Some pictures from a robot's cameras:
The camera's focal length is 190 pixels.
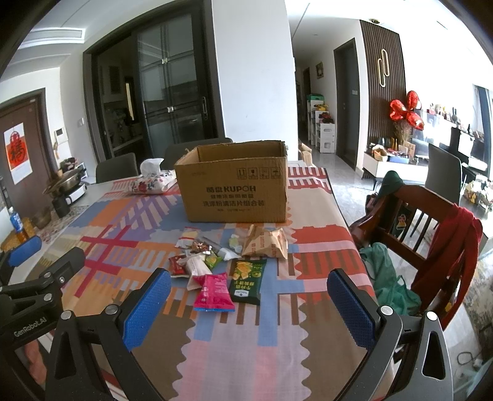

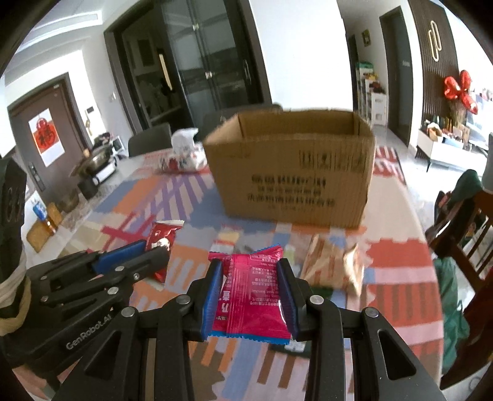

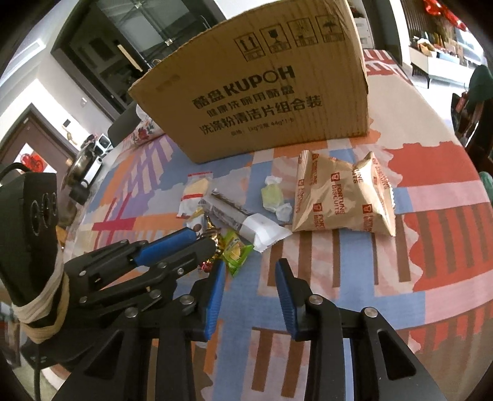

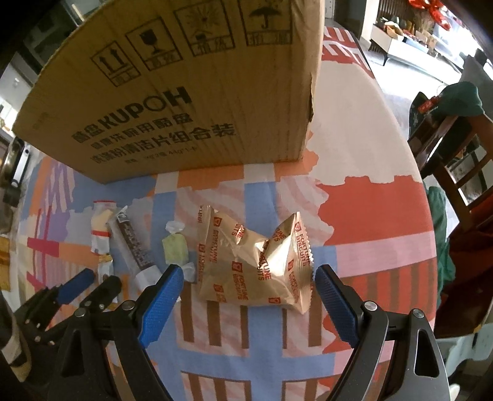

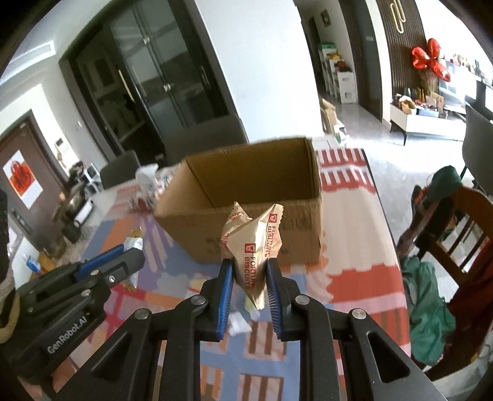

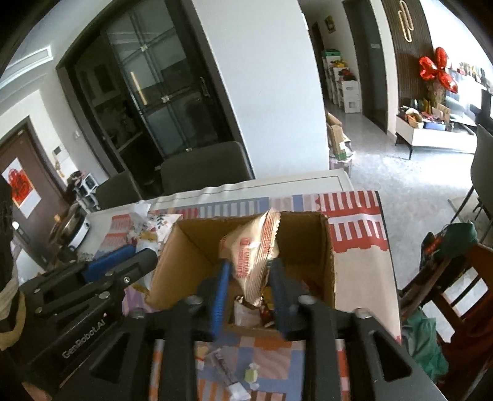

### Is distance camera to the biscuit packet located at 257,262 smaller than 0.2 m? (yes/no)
Yes

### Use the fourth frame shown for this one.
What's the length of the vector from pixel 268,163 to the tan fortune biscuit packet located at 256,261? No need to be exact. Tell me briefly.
Estimated: 0.09 m.

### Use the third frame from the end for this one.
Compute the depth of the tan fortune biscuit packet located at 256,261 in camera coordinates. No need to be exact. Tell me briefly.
0.10 m.

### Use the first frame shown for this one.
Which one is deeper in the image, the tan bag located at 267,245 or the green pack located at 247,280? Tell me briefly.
The tan bag is more distant.

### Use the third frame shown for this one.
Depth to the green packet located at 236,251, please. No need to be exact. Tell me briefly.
0.15 m.

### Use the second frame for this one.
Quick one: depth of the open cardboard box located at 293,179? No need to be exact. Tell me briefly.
I'd estimate 0.24 m.

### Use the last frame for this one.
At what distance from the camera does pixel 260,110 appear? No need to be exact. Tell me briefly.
I'd say 1.11 m.

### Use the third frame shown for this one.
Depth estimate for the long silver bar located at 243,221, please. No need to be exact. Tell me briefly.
Close to 0.16 m.

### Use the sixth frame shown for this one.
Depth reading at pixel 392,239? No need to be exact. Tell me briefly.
Its depth is about 1.02 m.

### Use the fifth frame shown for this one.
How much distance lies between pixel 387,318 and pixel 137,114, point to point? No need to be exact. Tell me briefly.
roughly 3.72 m

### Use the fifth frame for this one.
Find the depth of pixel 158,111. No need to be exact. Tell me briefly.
Roughly 1.36 m.

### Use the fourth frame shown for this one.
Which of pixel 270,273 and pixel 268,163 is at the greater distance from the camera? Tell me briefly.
Pixel 268,163 is deeper.

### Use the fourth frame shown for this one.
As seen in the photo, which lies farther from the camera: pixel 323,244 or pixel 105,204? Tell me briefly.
I'd go with pixel 105,204.

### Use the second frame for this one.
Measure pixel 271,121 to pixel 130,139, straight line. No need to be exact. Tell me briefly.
Roughly 1.07 m in a straight line.

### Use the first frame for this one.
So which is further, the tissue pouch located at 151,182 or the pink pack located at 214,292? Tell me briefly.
The tissue pouch, it's more distant.

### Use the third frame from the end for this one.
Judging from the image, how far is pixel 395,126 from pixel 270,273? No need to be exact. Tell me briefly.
The distance is about 0.20 m.

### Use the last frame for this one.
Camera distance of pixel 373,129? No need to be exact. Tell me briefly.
Approximately 2.06 m.

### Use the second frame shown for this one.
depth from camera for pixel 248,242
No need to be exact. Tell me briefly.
Close to 0.29 m.

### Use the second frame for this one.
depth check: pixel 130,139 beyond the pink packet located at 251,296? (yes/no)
Yes

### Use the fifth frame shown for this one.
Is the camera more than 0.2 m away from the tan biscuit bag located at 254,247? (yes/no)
No

